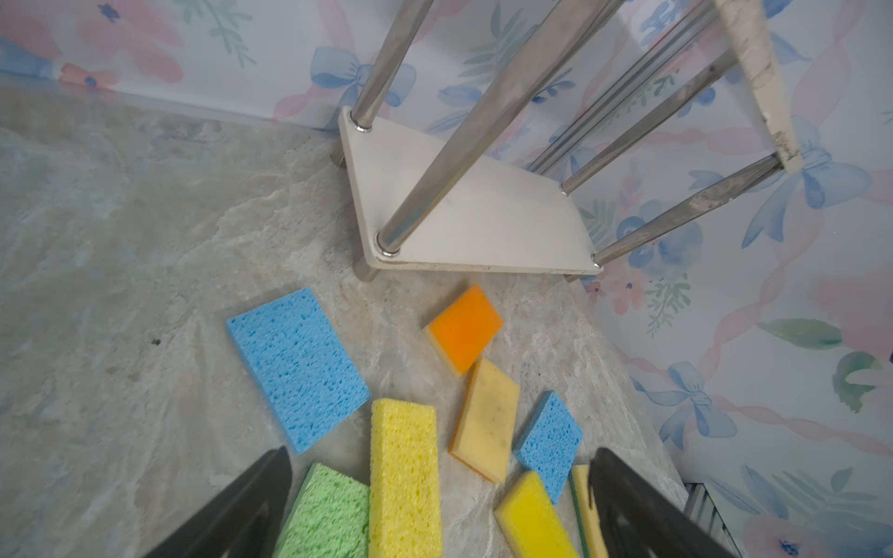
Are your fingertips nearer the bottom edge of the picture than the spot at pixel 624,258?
yes

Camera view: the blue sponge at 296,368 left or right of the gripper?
left

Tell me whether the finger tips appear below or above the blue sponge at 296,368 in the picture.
below

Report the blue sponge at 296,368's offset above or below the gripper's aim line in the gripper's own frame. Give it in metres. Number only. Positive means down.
0.10

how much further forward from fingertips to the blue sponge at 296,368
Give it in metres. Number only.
0.16

